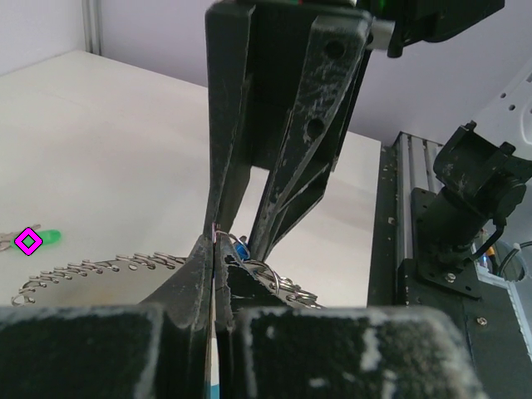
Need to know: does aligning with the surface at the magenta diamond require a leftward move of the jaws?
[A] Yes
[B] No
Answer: A
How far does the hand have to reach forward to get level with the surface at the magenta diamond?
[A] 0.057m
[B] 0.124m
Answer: B
